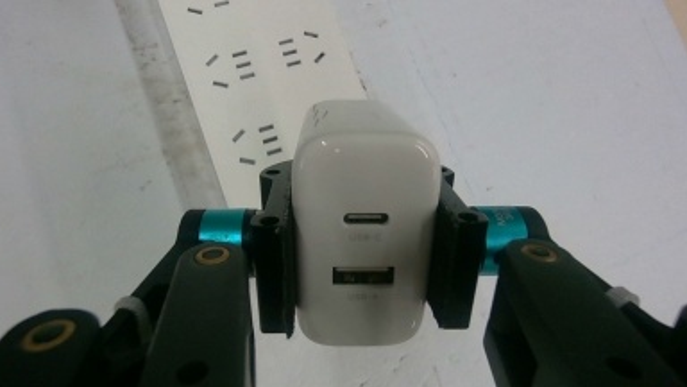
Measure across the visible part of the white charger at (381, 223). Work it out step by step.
Physical size ≈ 3.1 cm
Endpoints: (297, 223), (433, 223)
Apparent size = 433 - 297 = 136 px
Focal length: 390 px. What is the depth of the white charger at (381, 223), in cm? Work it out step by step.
Depth = focal length × physical size / apparent size = 390 × 3.1 / 136 = 8.9 cm
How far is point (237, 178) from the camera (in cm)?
19.0
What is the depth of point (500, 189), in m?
0.242
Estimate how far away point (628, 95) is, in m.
0.266
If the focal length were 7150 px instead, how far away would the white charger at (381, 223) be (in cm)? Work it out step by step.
Depth = focal length × physical size / apparent size = 7150 × 3.1 / 136 = 163.0 cm
